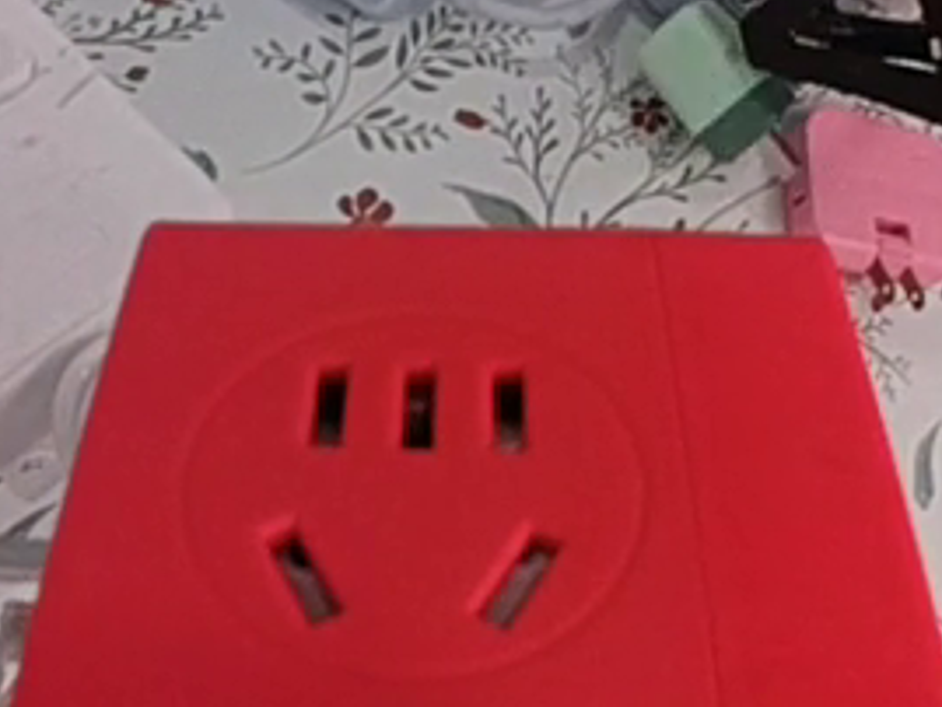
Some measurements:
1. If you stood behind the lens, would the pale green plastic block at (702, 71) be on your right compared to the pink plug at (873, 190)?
no
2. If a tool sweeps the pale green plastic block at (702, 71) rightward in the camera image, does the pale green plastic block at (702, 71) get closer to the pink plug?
yes
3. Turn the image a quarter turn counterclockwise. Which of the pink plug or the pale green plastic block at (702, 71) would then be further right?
the pink plug
